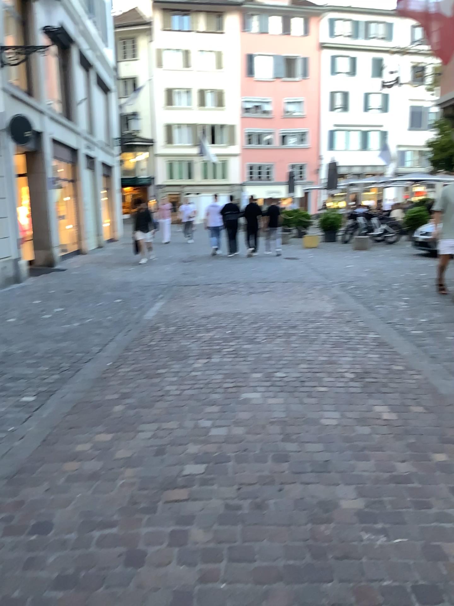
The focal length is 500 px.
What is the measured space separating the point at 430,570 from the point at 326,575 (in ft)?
1.23

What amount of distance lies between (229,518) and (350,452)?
2.74ft

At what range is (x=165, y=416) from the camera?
125 inches

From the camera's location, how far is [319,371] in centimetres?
392

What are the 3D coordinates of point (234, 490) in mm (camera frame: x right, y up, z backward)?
(37, -883, -2299)

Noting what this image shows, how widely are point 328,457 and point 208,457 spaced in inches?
24.4

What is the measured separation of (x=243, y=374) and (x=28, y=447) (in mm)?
1656

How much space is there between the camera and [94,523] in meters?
2.10

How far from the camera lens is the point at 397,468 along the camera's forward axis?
245 cm

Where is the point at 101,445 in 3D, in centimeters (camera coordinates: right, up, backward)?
(-70, -84, -284)

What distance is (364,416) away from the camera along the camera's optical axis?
307 centimetres

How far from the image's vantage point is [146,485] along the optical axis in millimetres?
2367

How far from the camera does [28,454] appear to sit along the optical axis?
2793mm

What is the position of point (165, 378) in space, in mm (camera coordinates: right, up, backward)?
(-467, -636, -3891)

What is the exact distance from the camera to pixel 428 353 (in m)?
4.40

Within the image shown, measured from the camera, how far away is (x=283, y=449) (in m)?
2.67

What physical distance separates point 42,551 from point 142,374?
7.02ft
